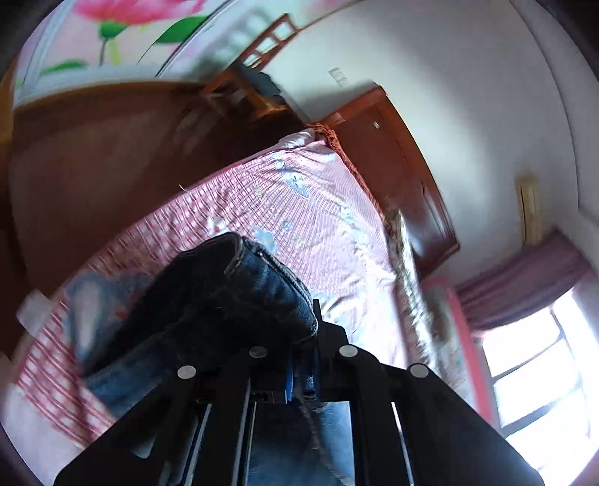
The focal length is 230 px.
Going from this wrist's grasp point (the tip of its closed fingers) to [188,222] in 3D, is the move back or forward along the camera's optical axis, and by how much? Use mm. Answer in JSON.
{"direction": "forward", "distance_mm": 131}

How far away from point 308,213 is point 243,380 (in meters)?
0.583

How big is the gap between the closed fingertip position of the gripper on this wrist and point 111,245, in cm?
18.4

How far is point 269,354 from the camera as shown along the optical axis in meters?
0.077

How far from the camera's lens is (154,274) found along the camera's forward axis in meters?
0.194

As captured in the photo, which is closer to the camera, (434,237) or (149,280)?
(149,280)

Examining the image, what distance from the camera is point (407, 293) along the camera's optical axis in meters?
1.118

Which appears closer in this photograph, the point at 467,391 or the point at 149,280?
the point at 149,280

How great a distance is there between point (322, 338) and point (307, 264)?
39.6 cm

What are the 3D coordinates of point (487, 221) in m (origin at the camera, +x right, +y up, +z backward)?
(1.970, 0.313, -1.809)

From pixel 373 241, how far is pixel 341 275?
2.057 ft

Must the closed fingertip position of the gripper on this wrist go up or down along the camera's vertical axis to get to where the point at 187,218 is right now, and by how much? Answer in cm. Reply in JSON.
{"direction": "up", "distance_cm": 7.5}

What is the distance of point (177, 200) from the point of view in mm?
258

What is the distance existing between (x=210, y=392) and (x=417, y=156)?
203.0 centimetres

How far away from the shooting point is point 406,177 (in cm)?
170.8

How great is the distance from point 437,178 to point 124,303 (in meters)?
2.199

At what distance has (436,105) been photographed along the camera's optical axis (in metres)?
1.377

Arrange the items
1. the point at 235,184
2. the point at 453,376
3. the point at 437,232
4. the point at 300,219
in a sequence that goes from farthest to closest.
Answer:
the point at 437,232, the point at 453,376, the point at 300,219, the point at 235,184

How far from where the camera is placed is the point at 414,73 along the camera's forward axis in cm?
126.6

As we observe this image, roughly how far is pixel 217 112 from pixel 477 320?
2801 mm

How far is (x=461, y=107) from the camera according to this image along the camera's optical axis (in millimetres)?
1318

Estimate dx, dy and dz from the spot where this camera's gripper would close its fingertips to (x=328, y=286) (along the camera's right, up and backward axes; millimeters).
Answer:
(66, -47, -385)

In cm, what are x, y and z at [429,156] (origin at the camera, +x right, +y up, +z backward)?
(112.2, 81.0, -163.3)

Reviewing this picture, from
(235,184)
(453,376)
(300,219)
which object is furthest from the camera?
(453,376)

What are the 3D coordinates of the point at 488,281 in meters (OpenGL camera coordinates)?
(2.212, -0.357, -2.009)

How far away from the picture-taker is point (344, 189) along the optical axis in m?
1.173
